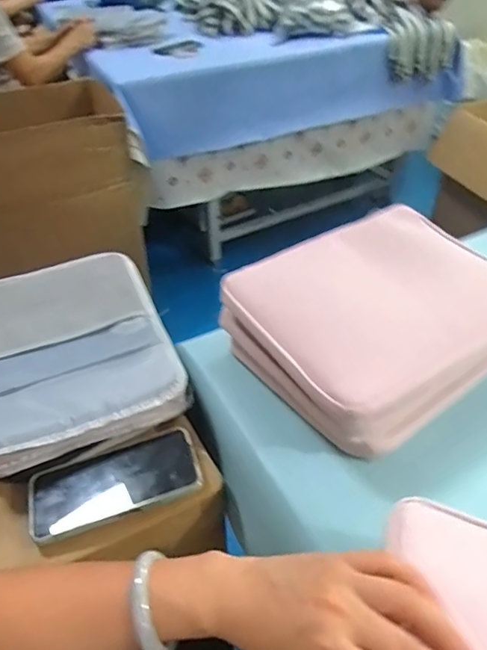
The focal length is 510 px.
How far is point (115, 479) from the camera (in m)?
0.496
